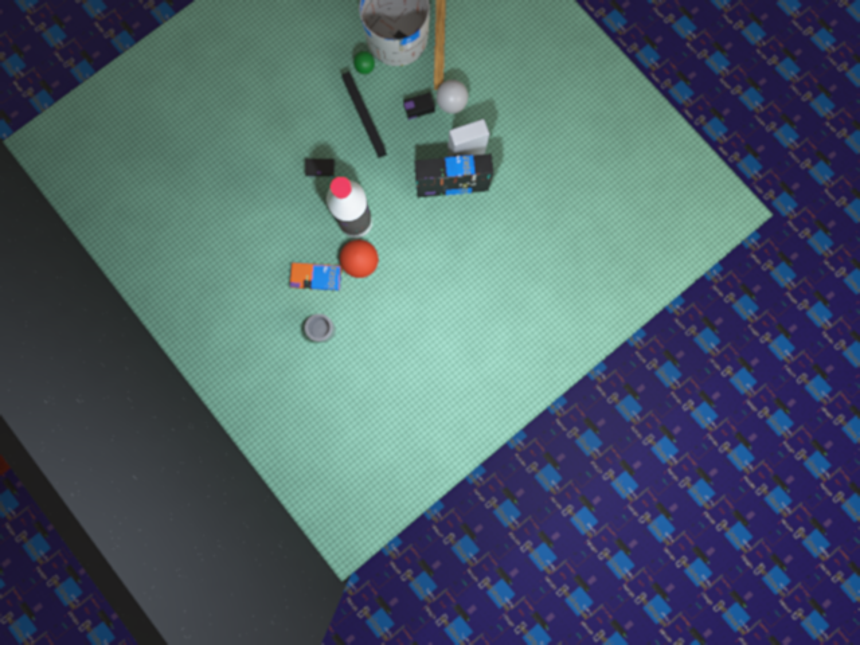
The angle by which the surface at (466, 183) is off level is 90°.
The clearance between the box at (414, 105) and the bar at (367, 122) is 6.2 cm.
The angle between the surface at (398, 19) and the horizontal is 0°.
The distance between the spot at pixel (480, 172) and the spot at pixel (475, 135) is 6.5 cm.
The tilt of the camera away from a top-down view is 7°.
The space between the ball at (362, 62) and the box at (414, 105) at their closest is 8.1 cm.
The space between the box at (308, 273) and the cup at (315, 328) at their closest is 4.8 cm.
